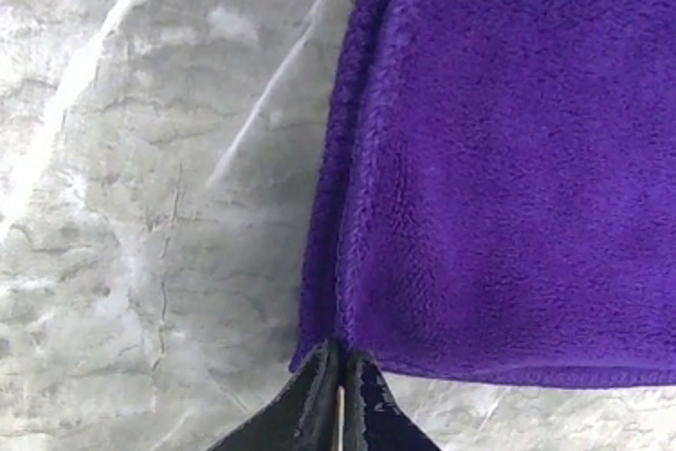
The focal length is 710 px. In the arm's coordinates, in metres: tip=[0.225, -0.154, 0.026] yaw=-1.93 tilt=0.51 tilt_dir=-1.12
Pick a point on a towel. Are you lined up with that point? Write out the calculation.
Towel: at (640, 119)
Spot straight below the gripper: (326, 329)
Error right in the image: about 0.074 m
Error up in the image: about 0.042 m
Image right, in the arm's axes = (cos(yaw), sin(yaw)) = (cos(-1.93), sin(-1.93)) = (-0.352, -0.936)
Image up, in the arm's axes = (-sin(yaw), cos(yaw)) = (0.936, -0.352)
Move = error right * image right + error up * image up = 0.074 * (-0.352, -0.936) + 0.042 * (0.936, -0.352) = (0.013, -0.084) m
Target = tip + move = (0.225, -0.154) + (0.013, -0.084) = (0.238, -0.238) m
Distance to move = sqrt(0.013^2 + (-0.084)^2) = 0.085 m
Lined up (within 0.02 m)? 0.085 >= 0.02, so no
